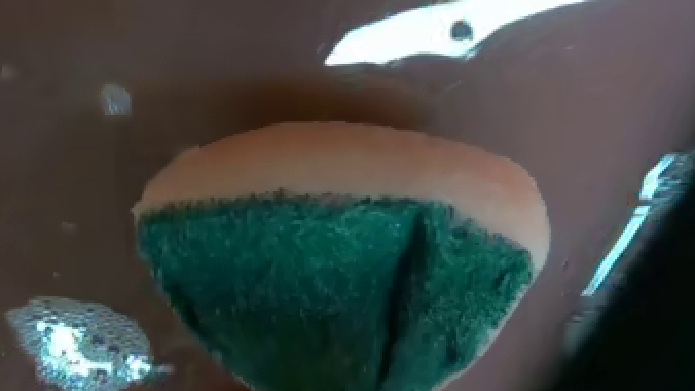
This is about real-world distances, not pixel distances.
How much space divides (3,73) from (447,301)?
82 mm

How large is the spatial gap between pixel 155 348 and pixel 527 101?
0.086 metres

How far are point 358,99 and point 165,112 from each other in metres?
0.034

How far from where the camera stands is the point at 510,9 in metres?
0.119

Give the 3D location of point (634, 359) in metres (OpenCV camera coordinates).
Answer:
(0.061, 0.035, 0.141)

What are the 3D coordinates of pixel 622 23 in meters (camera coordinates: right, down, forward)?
(0.049, -0.031, 0.122)

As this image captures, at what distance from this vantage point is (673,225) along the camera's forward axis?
0.134 metres

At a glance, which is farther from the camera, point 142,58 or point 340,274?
point 142,58

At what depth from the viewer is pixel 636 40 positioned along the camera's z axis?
12.4 cm

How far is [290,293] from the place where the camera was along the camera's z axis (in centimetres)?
8.6

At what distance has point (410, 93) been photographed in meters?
0.121

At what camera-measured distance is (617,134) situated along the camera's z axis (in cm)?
12.9

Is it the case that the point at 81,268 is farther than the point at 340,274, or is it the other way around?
the point at 81,268

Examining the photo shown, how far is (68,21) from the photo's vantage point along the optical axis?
11.1cm

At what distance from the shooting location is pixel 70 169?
0.389 feet

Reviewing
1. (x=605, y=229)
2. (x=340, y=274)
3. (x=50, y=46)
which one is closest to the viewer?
(x=340, y=274)

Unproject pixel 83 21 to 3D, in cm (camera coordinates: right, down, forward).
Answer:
(-4.4, -2.9, 11.1)

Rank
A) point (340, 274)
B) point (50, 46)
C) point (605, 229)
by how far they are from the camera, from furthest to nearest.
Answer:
point (605, 229)
point (50, 46)
point (340, 274)

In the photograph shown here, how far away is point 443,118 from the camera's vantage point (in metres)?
0.123

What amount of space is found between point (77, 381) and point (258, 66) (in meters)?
0.073

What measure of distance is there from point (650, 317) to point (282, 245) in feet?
0.295

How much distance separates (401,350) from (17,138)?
0.077 meters
